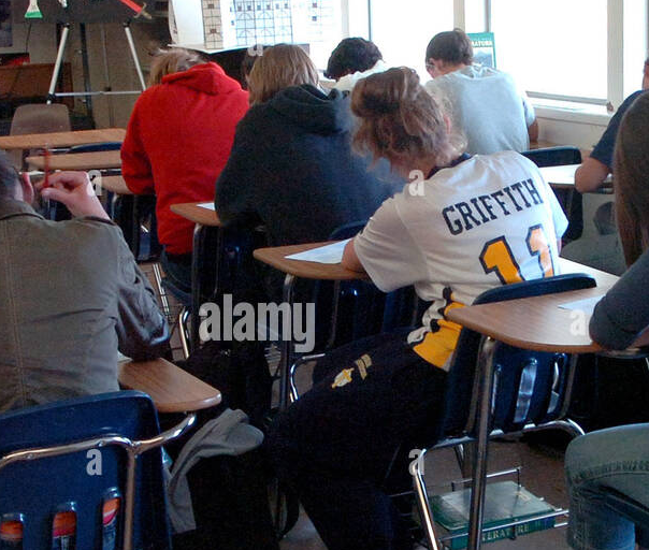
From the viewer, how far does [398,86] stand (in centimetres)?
308

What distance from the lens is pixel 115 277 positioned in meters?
2.37

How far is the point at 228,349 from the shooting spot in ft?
14.0

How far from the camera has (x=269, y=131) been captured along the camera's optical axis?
399 cm

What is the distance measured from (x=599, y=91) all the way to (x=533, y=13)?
62cm

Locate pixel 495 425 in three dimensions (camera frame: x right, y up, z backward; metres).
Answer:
(0.36, -0.32, -2.94)

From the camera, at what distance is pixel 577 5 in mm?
6259

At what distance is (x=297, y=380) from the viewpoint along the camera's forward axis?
4917mm

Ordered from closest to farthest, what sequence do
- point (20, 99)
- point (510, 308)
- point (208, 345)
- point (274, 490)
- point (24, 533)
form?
point (24, 533) < point (510, 308) < point (274, 490) < point (208, 345) < point (20, 99)

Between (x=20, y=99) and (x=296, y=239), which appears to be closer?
(x=296, y=239)

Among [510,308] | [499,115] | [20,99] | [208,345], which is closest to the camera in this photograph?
[510,308]

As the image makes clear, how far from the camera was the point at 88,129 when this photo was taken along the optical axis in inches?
314

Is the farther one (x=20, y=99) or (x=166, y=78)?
(x=20, y=99)

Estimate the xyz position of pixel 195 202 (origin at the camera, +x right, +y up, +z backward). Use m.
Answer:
(-0.43, 0.24, -4.64)

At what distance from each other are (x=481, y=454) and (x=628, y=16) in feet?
10.8

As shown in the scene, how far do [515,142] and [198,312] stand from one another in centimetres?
148

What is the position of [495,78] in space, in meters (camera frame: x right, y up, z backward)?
(0.62, 0.71, -5.17)

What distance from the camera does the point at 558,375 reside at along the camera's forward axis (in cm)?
298

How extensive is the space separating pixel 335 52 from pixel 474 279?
240 cm

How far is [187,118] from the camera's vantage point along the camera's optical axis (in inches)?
182

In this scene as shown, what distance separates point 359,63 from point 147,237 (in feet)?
3.46

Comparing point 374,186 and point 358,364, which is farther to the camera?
point 374,186

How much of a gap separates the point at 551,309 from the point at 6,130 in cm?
583
